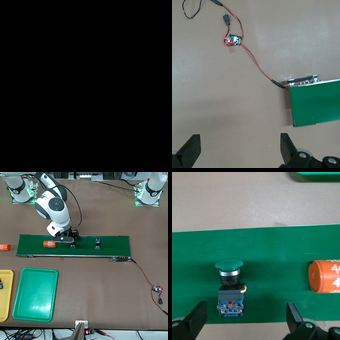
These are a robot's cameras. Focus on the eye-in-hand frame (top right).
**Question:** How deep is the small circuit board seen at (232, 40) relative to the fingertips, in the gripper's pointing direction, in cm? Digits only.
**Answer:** 38.6

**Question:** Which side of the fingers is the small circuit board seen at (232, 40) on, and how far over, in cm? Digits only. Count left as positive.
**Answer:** 5.6

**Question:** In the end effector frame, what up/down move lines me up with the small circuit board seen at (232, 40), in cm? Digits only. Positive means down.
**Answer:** -20.6

